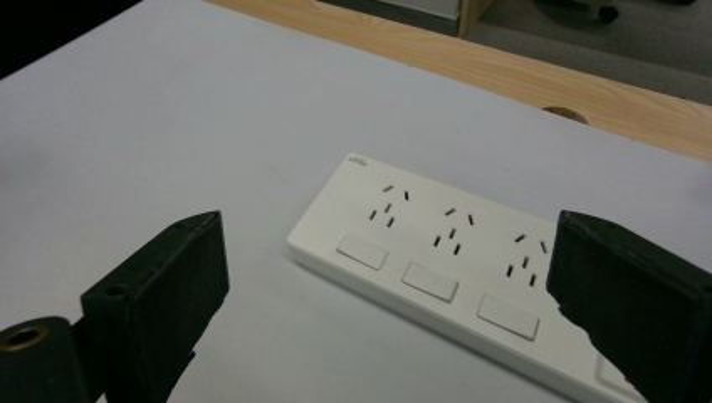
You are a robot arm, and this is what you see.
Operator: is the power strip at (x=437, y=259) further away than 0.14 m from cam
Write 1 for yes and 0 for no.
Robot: 1
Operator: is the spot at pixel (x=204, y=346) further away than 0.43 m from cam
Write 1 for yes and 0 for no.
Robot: 0
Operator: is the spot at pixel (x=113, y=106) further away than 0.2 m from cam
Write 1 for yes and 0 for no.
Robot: 1
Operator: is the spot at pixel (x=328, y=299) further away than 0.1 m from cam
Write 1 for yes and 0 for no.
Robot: 1
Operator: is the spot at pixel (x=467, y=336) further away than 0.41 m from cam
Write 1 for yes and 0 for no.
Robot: 0
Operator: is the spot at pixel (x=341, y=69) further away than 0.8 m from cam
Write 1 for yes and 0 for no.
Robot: 0
